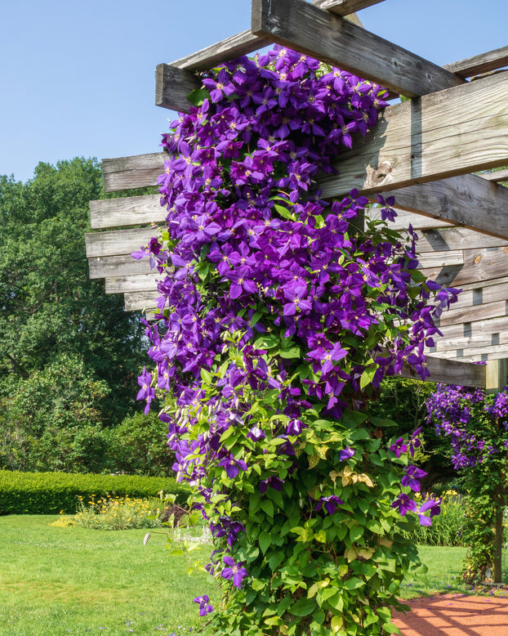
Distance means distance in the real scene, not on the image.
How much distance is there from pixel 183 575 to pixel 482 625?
3587 mm

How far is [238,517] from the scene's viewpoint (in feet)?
7.86

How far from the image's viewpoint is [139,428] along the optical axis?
17766 mm

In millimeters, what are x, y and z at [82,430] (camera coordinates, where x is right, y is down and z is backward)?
(-4731, 3090, -17172)

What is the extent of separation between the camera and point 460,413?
7.29 metres

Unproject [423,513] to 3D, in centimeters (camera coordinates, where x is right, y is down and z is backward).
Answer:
(63, 73, -234)

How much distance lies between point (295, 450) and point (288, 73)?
1.45 meters

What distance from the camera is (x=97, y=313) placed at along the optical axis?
26.0m

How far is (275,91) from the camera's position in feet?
8.00

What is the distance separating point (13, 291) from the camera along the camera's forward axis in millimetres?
26109

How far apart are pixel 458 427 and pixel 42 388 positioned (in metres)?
14.4

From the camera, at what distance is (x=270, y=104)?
2430 mm

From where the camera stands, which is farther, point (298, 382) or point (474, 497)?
point (474, 497)

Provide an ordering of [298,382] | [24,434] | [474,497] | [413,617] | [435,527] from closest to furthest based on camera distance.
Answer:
[298,382], [413,617], [474,497], [435,527], [24,434]

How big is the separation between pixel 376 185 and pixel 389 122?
0.25 m

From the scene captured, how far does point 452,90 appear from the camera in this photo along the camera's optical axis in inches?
87.4

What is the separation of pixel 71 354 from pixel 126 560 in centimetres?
1552

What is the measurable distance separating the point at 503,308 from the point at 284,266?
12.5 ft

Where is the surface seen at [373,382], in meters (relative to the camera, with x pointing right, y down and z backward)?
(0.46, 0.25, -2.41)

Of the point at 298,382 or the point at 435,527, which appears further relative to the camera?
the point at 435,527

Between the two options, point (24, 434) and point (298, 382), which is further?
point (24, 434)

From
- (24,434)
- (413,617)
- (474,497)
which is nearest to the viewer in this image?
(413,617)

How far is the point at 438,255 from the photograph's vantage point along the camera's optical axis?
527 centimetres
